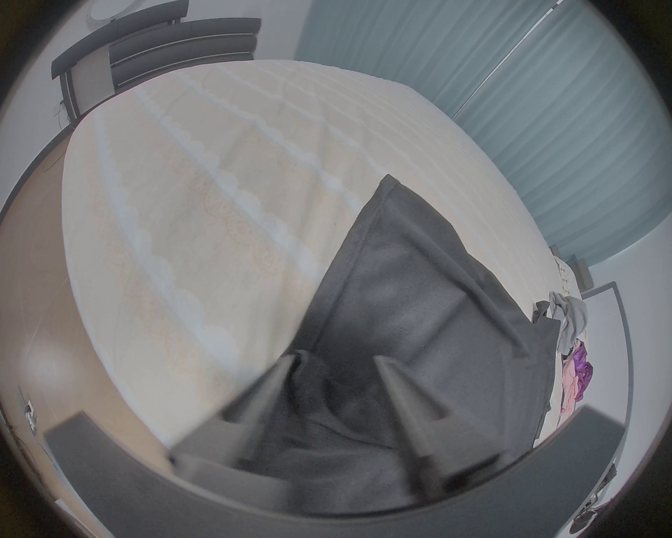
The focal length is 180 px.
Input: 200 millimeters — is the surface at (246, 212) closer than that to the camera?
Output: yes
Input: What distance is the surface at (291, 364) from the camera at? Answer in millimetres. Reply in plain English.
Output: Seen from the camera, the surface at (291, 364) lies at a depth of 70 millimeters.
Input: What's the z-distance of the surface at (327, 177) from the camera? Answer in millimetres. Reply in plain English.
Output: The surface at (327, 177) appears at a camera distance of 160 millimeters.
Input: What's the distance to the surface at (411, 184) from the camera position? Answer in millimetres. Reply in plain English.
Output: From the lens, the surface at (411, 184) is about 212 millimeters away.
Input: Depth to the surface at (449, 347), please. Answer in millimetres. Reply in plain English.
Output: Looking through the camera, the surface at (449, 347) is about 138 millimeters away.
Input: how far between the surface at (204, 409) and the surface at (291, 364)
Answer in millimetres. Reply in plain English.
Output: As the crow flies, the surface at (204, 409) to the surface at (291, 364) is 66 millimeters.
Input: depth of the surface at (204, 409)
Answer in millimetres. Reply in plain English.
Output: The surface at (204, 409) is at a depth of 71 millimeters.
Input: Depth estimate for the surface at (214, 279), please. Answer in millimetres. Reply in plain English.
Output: The surface at (214, 279) lies at roughly 97 millimeters from the camera.
